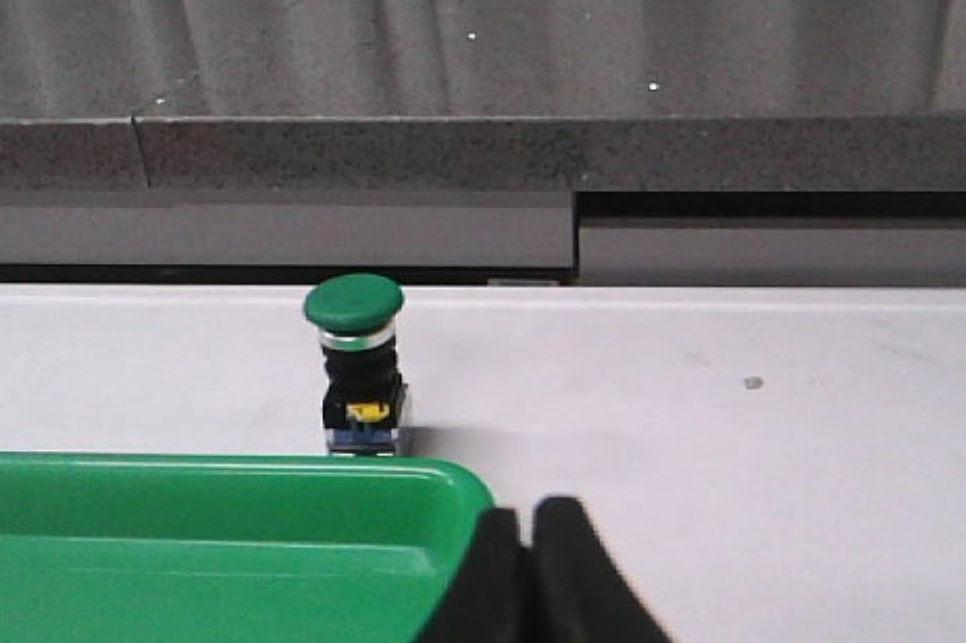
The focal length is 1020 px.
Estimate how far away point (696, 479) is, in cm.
40.8
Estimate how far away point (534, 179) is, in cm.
51.9
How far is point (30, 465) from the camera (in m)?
0.390
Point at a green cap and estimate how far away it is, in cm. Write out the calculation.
Position in the image: (357, 302)
Endpoints: (304, 303), (402, 303)
Size in pixels = 402 - 304 = 98 px
Physical size ≈ 3.7 cm
Distance from the camera = focal length · physical size / size in pixels = 1020 · 3.7 / 98 = 38.5 cm
